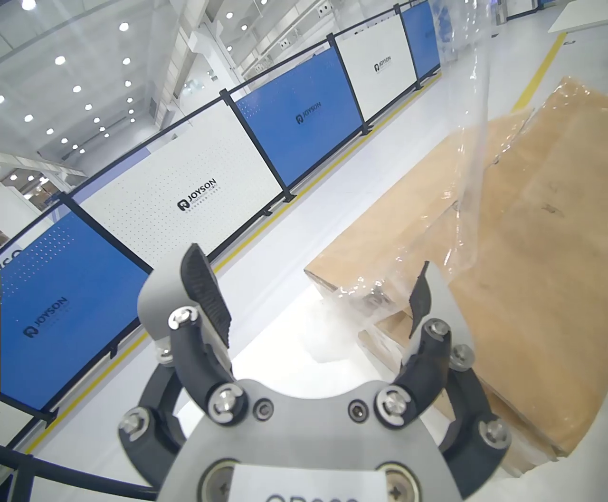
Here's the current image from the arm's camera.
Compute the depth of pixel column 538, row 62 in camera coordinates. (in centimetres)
210 cm
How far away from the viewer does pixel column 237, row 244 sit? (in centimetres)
231 cm
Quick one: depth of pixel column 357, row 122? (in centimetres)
274 cm
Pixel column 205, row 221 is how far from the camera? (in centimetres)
203 cm
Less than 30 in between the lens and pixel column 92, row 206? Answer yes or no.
No
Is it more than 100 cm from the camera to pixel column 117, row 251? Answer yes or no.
Yes
